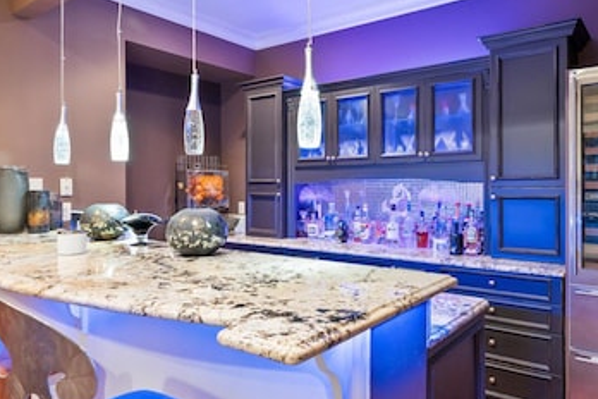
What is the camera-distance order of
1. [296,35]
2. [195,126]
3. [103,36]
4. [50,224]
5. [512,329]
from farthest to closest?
[296,35] → [103,36] → [50,224] → [512,329] → [195,126]

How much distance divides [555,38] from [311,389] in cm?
238

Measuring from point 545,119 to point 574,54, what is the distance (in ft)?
1.48

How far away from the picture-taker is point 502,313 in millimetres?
2545

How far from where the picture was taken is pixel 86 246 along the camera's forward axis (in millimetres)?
2016

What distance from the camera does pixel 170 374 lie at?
59.5 inches

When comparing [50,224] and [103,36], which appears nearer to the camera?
[50,224]

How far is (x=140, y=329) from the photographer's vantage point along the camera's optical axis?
159 centimetres

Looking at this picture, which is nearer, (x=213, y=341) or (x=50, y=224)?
(x=213, y=341)

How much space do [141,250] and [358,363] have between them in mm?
1217

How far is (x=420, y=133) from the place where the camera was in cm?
320

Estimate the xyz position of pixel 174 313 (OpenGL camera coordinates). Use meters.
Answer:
(-0.25, -0.24, -0.97)

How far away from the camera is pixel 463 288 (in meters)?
2.72

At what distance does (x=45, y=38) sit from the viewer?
3.33 meters

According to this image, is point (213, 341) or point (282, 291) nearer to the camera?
point (282, 291)

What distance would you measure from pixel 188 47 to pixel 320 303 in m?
3.59

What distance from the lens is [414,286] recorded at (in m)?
1.16

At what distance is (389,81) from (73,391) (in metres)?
3.02

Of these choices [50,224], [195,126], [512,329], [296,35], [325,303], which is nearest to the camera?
[325,303]

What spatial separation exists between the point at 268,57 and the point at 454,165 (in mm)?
2397

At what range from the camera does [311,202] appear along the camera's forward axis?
4.14m

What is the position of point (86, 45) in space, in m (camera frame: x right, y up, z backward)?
(-1.54, 1.13, -3.53)

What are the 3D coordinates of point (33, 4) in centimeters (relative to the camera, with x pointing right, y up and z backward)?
(-163, 121, -300)
